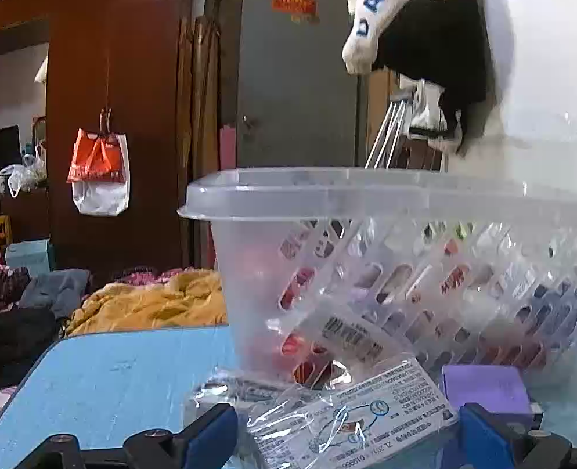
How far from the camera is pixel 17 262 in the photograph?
81.33 inches

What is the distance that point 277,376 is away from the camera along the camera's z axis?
232 millimetres

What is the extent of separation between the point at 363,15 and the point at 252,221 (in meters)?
1.13

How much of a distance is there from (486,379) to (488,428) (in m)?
0.08

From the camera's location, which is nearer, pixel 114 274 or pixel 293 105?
pixel 114 274

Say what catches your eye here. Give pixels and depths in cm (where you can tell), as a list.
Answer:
- purple box (486, 396)
- clear plastic basket (407, 202)
- blue textured tabletop (126, 371): 28.6 cm
- barcoded packet (349, 338): 22.3 cm

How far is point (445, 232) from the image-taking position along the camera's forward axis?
8.15 inches

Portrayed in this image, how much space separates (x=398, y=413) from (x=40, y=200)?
99.56 inches

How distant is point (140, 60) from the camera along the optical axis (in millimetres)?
2123

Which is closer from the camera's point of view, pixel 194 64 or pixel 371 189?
pixel 371 189

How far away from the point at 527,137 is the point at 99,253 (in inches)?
83.66

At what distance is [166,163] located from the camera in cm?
226.2

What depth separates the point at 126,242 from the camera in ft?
7.50

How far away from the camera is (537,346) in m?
0.23

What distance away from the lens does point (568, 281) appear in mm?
223

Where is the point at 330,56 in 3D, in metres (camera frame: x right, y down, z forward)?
(0.231, -1.134, 2.570)

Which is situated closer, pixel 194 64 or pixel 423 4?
pixel 423 4

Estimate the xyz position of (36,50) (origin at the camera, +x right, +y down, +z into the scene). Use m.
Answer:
(-1.714, -1.312, 2.377)
